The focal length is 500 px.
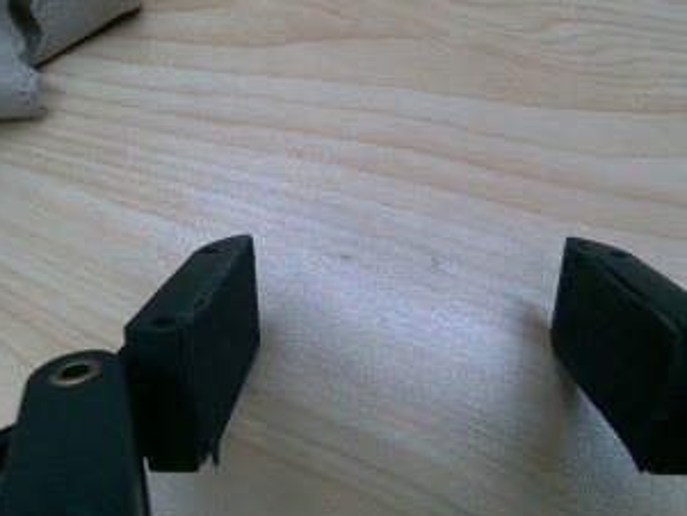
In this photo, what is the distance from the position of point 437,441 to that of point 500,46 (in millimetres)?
116

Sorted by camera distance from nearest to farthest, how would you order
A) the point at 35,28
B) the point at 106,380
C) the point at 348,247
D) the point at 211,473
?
the point at 106,380, the point at 211,473, the point at 348,247, the point at 35,28

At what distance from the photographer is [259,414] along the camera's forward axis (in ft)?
0.324

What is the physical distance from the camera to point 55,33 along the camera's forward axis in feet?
0.472

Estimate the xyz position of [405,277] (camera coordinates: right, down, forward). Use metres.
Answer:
(0.014, 0.004, 0.112)

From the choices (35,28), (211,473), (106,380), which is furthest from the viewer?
(35,28)

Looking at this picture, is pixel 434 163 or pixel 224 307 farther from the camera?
pixel 434 163

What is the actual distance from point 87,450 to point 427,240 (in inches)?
3.28

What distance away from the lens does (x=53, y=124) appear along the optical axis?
0.138 m

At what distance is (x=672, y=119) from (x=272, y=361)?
124 mm

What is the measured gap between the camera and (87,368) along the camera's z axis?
6.3cm

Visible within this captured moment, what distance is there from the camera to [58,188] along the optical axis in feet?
0.418

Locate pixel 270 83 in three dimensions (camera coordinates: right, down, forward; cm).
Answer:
(-2.1, -5.0, 14.3)

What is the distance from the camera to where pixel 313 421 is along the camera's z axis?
98 mm

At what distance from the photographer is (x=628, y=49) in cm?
14.6

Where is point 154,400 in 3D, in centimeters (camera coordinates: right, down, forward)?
(-2.4, 1.8, 6.3)

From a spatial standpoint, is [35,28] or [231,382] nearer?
[231,382]

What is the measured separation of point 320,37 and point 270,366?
102 millimetres

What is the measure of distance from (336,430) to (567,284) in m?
0.051

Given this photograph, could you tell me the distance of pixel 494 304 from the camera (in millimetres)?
108

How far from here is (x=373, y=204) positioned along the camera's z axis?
122 mm

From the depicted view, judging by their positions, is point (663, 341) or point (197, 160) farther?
point (197, 160)
